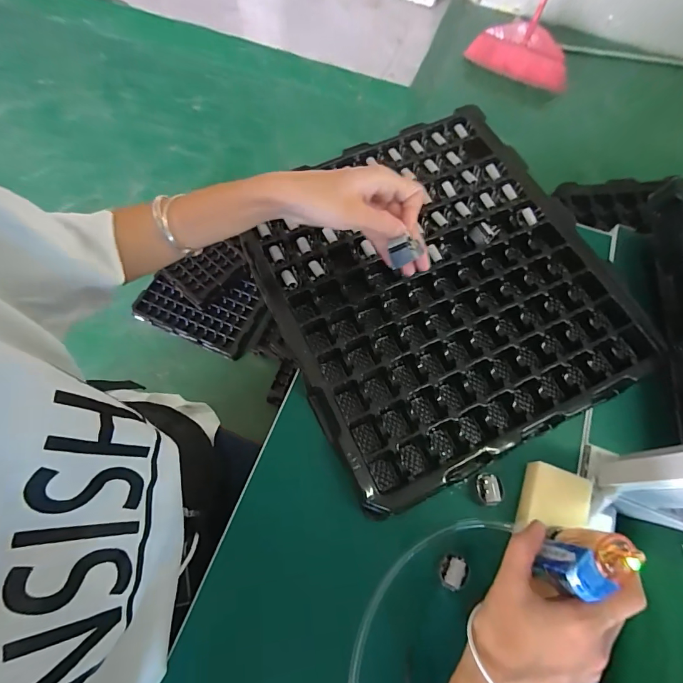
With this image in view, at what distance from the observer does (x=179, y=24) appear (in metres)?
1.883

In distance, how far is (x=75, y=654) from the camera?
22.1 centimetres

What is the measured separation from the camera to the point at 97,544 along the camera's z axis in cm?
25.4

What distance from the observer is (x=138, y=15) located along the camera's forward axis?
1.884 meters

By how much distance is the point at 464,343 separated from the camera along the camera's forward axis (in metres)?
0.416

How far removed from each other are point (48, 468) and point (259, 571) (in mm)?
241

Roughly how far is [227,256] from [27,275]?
1.061 m

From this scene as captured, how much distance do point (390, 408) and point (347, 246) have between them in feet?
0.618

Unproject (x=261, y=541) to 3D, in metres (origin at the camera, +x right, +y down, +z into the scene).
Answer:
(-0.081, 0.203, 0.401)

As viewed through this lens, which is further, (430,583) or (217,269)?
(217,269)

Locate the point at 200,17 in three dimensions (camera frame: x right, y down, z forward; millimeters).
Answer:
(-772, -1772, 2170)

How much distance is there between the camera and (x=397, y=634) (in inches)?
13.10

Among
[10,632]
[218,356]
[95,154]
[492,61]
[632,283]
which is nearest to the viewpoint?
[10,632]

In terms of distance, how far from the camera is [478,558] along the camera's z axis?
0.353m

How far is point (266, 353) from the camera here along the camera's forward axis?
1.179m

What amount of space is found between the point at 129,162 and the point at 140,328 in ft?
2.780

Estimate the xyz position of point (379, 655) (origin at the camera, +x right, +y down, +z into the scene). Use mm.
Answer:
(32, 257, 324)

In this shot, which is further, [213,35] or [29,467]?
[213,35]

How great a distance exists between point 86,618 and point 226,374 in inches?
38.06

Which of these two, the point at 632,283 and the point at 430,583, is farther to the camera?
the point at 632,283

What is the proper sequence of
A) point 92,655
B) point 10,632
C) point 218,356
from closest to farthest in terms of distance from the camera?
point 10,632, point 92,655, point 218,356

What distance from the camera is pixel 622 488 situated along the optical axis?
352mm

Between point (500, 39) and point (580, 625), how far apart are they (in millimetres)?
2179
